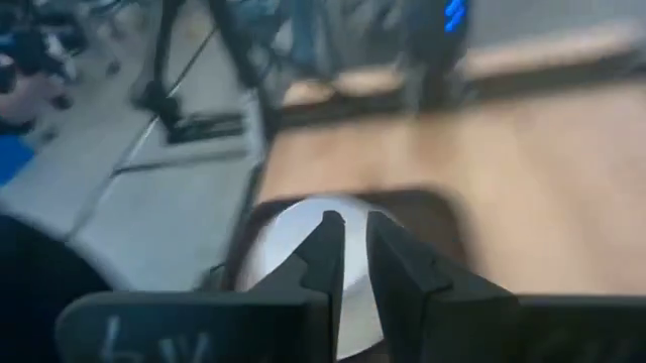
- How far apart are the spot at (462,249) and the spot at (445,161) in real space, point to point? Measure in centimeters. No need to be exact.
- Looks like 17 cm.
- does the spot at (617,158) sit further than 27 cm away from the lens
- Yes.
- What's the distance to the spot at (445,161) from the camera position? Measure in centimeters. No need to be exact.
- The depth is 55 cm.
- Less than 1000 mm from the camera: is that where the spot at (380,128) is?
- Yes.
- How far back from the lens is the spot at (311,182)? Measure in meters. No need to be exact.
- About 0.60 m from the camera.
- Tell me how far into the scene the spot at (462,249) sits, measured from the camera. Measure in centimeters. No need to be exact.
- It's 44 cm away.
